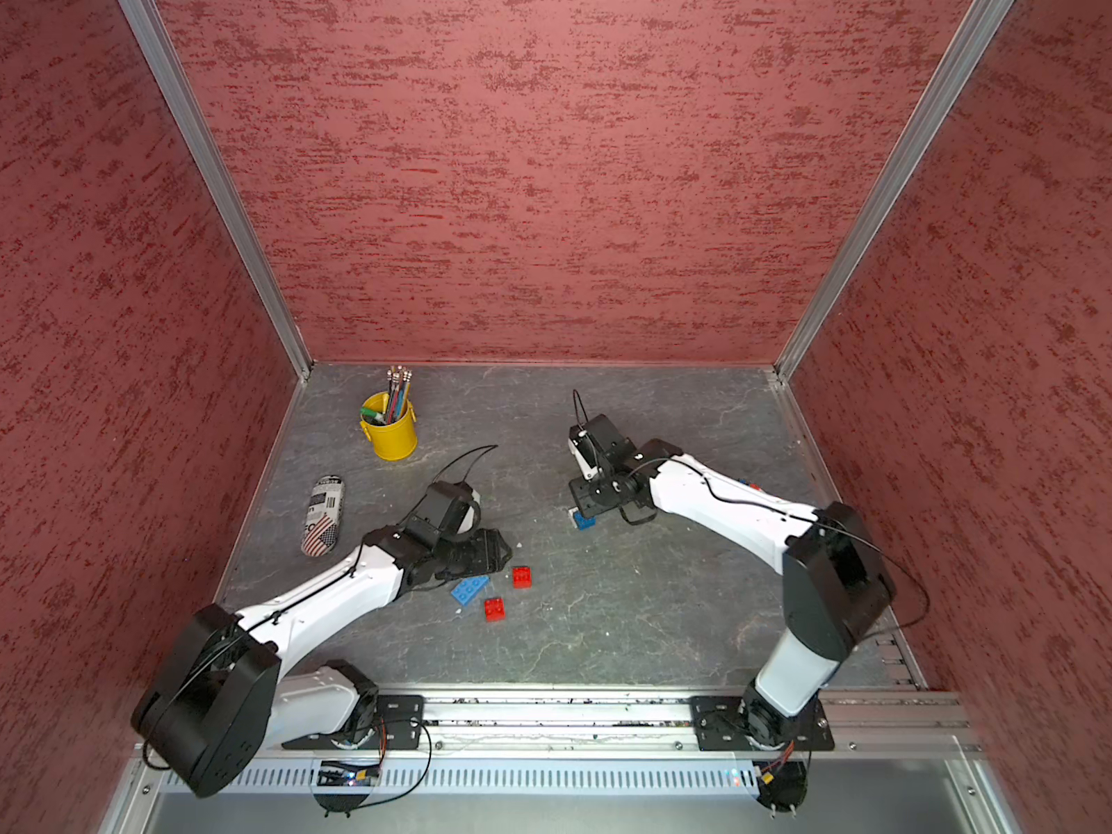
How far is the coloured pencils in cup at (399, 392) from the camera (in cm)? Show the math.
Real span ≈ 10.9 cm
Edges: (399, 365), (399, 418)
Span in pixels = 418 - 365 = 53 px
Focal length ≈ 500 px
Depth = focal length · real span / span in pixels = 500 · 10.9 / 53 = 102.8 cm
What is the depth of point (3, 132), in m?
0.541
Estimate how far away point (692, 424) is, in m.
1.132
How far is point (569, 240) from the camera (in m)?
0.991
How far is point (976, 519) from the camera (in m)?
0.748
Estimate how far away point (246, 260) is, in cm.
100.8
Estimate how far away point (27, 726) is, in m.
0.573
